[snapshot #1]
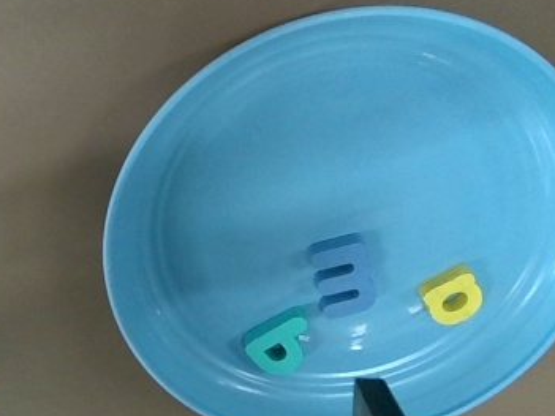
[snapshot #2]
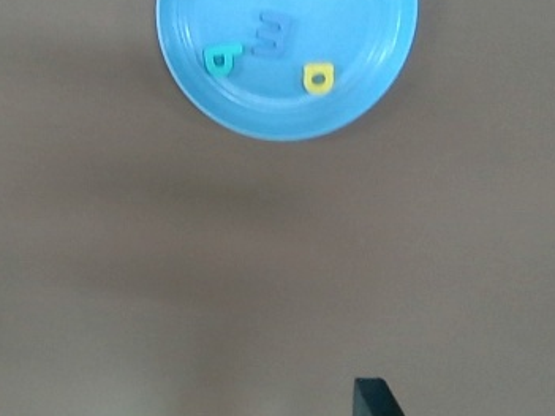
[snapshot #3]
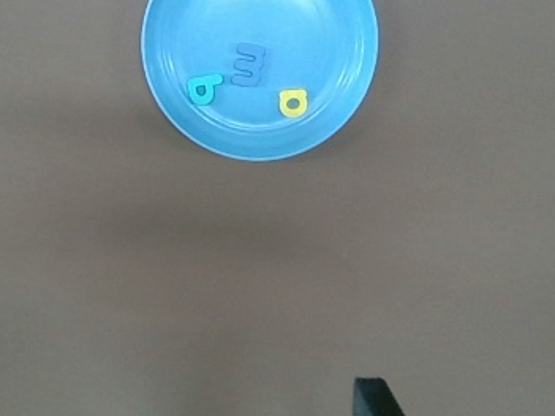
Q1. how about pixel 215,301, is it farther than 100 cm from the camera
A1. Nope

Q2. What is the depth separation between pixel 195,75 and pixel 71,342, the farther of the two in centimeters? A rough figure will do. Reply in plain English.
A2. Pixel 71,342 sits 9 cm further back.

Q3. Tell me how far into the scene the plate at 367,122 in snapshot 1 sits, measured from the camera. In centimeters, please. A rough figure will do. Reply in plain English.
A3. The camera is 24 cm from the plate at 367,122 in snapshot 1.

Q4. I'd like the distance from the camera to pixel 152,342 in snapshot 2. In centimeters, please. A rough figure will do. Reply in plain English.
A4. Maybe 60 cm.

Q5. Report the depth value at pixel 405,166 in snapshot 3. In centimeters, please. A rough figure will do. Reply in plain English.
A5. I'd say 58 cm.

